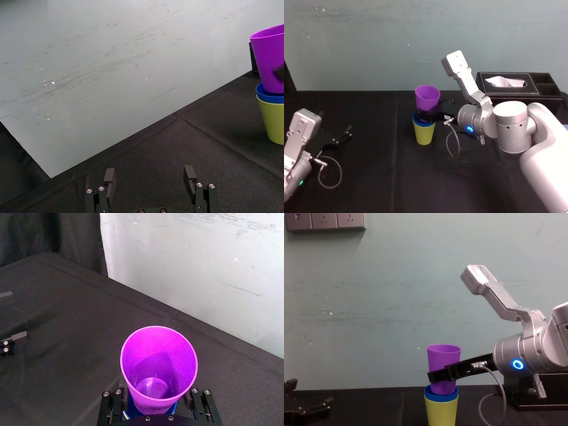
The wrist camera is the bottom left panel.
How much depth separates pixel <56, 400> from pixel <68, 353>? Tell me briefly.
Answer: Measured from the camera, pixel <68, 353> sits behind pixel <56, 400> by 6 cm.
how far away is the purple cup at pixel <159, 369> from the camera in this shot
Tell me briefly.
Answer: The distance between the lens and the purple cup at pixel <159, 369> is 19 cm.
I'd like to know how much farther pixel <162, 311> is than pixel <216, 417> from where the camera is. Tell me briefly.
Answer: Pixel <162, 311> is farther from the camera than pixel <216, 417> by 29 cm.
how far apart pixel <77, 401> and the purple cup at pixel <159, 369>
Tell me briefly.
Answer: The 3D distance between pixel <77, 401> and the purple cup at pixel <159, 369> comes to 17 cm.
what depth is pixel <256, 232> at
Tell me briefly.
Answer: Looking through the camera, pixel <256, 232> is about 45 cm away.
What is the distance between pixel <162, 311> and pixel <56, 400>, measured point to point? Tell me briefly.
Answer: A string stretched from pixel <162, 311> to pixel <56, 400> would measure 28 cm.
